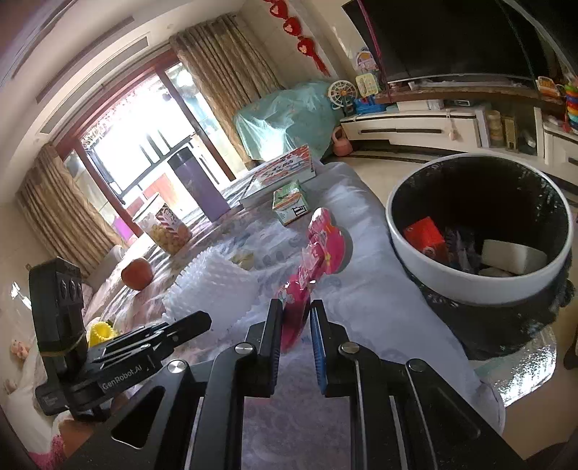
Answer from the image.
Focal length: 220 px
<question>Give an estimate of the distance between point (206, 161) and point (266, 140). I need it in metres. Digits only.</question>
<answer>1.95</answer>
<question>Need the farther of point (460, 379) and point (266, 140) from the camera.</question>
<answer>point (266, 140)</answer>
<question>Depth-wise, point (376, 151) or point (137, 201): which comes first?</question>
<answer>point (376, 151)</answer>
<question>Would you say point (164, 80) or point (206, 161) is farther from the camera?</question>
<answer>point (206, 161)</answer>
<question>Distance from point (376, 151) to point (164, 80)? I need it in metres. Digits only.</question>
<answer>2.42</answer>
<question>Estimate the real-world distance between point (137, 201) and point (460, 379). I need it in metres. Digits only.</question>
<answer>3.92</answer>
